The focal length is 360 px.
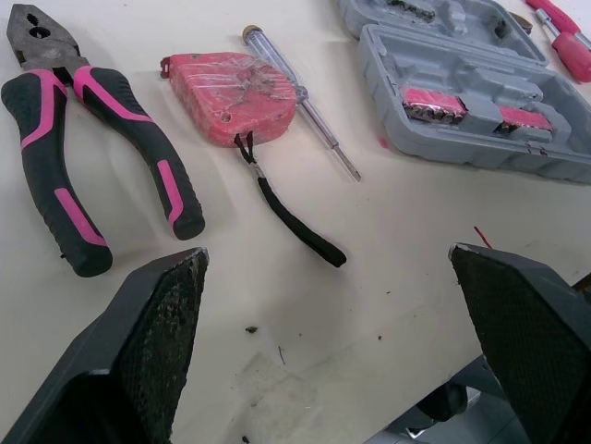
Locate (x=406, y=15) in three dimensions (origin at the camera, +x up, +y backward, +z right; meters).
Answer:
(0.185, -0.317, 0.096)

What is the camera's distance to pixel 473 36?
1.140 ft

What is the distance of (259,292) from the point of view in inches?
5.82

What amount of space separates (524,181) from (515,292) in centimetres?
21.2

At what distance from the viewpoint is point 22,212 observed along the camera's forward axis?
0.442 ft

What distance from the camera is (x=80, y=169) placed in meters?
0.15

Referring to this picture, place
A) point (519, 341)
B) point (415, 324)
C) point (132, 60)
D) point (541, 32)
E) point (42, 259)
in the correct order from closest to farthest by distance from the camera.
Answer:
1. point (519, 341)
2. point (42, 259)
3. point (415, 324)
4. point (132, 60)
5. point (541, 32)

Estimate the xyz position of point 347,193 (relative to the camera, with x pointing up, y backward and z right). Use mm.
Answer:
(16, -194, 26)

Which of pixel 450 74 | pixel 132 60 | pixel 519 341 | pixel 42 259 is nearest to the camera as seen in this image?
pixel 519 341

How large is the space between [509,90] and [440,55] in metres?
0.06

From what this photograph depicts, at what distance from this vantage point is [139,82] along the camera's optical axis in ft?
0.64

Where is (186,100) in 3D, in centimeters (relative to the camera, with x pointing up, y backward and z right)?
(6.6, -19.2, -5.9)

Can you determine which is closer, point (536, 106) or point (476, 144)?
point (476, 144)

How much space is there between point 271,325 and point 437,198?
128 mm

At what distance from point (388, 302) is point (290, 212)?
0.06 metres

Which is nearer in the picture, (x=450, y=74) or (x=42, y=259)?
(x=42, y=259)

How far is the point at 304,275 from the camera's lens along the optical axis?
159 millimetres

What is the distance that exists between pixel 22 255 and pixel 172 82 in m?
0.12

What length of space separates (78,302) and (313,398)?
0.292ft

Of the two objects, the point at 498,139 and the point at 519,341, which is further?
the point at 498,139

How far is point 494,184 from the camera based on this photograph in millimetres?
235

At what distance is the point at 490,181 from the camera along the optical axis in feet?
0.77

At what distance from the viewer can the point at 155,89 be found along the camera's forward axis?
0.20 metres
